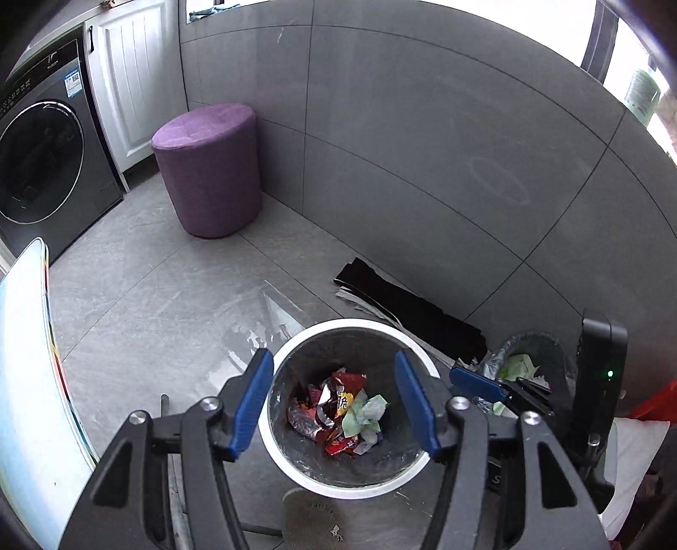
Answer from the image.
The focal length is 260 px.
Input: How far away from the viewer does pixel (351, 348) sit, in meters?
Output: 0.409
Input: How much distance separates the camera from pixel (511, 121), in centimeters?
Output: 27.8
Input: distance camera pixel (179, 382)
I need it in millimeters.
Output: 514
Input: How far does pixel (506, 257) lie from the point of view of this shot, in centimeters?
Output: 45.1
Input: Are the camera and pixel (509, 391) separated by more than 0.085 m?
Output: yes
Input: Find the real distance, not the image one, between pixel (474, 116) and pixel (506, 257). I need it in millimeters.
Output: 287
